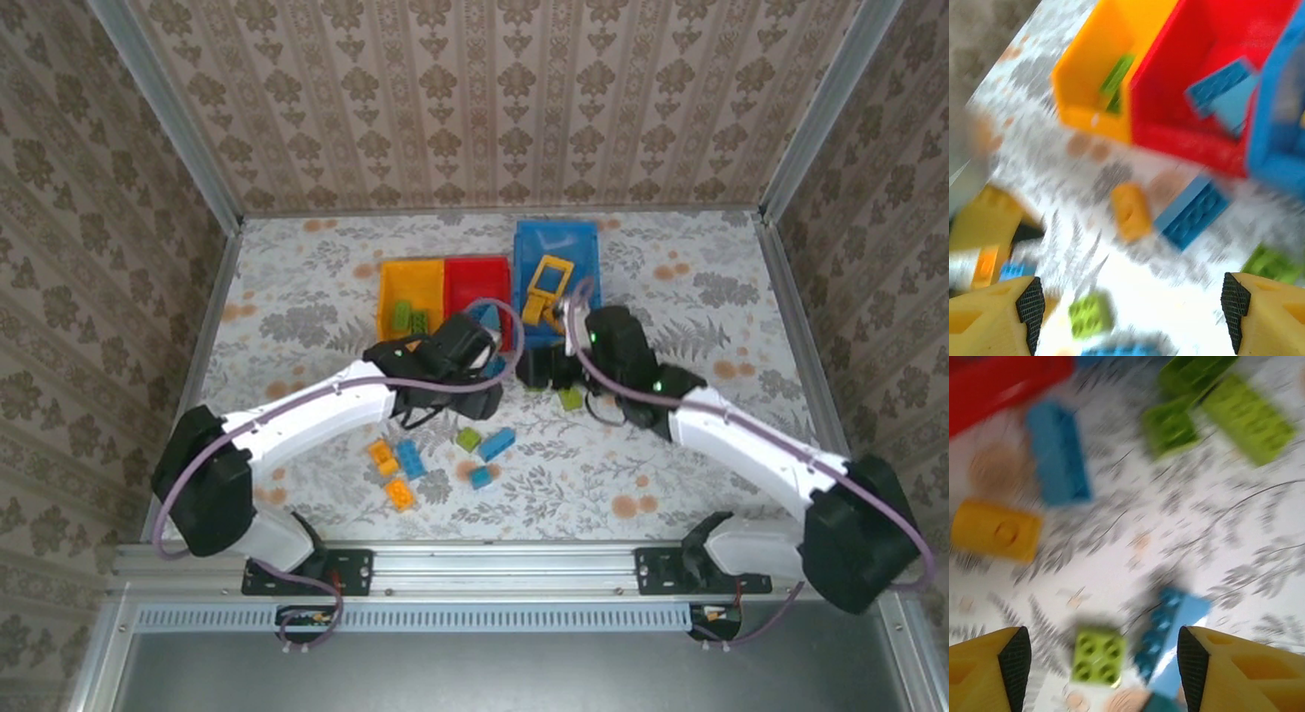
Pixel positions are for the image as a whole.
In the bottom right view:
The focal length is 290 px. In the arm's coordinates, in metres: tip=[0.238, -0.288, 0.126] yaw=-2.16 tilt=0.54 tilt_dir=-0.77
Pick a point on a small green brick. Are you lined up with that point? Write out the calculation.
Small green brick: pixel (1098, 655)
Where the gripper would land: (1085, 596)
Error right in the picture ≈ 0.006 m
Error up in the picture ≈ -0.034 m
Picture right, in the arm's axes = (cos(yaw), sin(yaw)) = (cos(-2.16), sin(-2.16)) = (-0.556, -0.831)
Picture up, in the arm's axes = (-sin(yaw), cos(yaw)) = (0.831, -0.556)
Move = error right × picture right + error up × picture up = 0.006 × (-0.556, -0.831) + (-0.034) × (0.831, -0.556) = (-0.032, 0.014) m
Target = tip + move = (0.238, -0.288) + (-0.032, 0.014) = (0.206, -0.274) m
Distance to move = √((-0.032)² + 0.014²) = 0.035 m
Lined up (within 0.02 m)? 0.035 ≥ 0.02, so no
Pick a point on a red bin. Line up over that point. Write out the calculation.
Red bin: pixel (955, 393)
Where the gripper would land: (1085, 596)
Error right in the picture ≈ -0.074 m
Error up in the picture ≈ 0.119 m
Picture right, in the arm's axes = (cos(yaw), sin(yaw)) = (cos(-2.16), sin(-2.16)) = (-0.556, -0.831)
Picture up, in the arm's axes = (-sin(yaw), cos(yaw)) = (0.831, -0.556)
Move = error right × picture right + error up × picture up = -0.074 × (-0.556, -0.831) + 0.119 × (0.831, -0.556) = (0.140, -0.005) m
Target = tip + move = (0.238, -0.288) + (0.140, -0.005) = (0.378, -0.293) m
Distance to move = √(0.140² + (-0.005)²) = 0.140 m
Lined up already (within 0.02 m)? 0.140 ≥ 0.02, so no
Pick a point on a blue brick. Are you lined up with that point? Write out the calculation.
Blue brick: pixel (1170, 634)
Where the gripper would land: (1085, 596)
Error right in the picture ≈ 0.049 m
Error up in the picture ≈ -0.020 m
Picture right, in the arm's axes = (cos(yaw), sin(yaw)) = (cos(-2.16), sin(-2.16)) = (-0.556, -0.831)
Picture up, in the arm's axes = (-sin(yaw), cos(yaw)) = (0.831, -0.556)
Move = error right × picture right + error up × picture up = 0.049 × (-0.556, -0.831) + (-0.020) × (0.831, -0.556) = (-0.044, -0.030) m
Target = tip + move = (0.238, -0.288) + (-0.044, -0.030) = (0.194, -0.318) m
Distance to move = √((-0.044)² + (-0.030)²) = 0.053 m
Lined up (within 0.02 m)? 0.053 ≥ 0.02, so no
